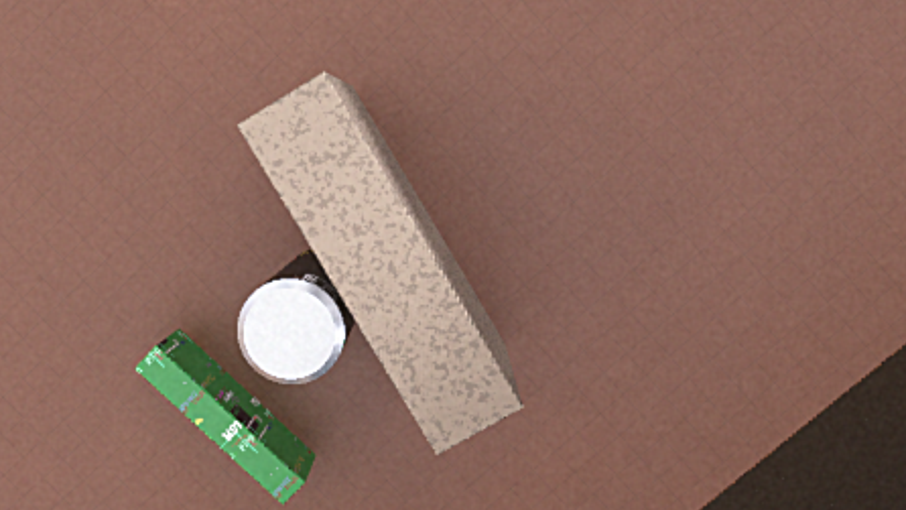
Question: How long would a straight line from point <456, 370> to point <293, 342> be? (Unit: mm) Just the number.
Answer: 80

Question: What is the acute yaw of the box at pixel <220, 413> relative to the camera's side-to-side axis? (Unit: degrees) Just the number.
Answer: 44

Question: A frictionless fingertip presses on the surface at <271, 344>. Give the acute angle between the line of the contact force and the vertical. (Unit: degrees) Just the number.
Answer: 0

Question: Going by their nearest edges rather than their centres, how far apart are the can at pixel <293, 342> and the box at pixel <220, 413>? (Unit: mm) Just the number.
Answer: 59

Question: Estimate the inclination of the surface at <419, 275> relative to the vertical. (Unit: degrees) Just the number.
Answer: 90

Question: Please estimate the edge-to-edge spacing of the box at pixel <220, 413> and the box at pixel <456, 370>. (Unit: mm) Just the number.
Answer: 94

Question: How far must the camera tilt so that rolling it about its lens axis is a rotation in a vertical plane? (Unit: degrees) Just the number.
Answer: 82

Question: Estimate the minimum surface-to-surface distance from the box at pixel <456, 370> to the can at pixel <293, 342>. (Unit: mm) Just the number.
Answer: 5

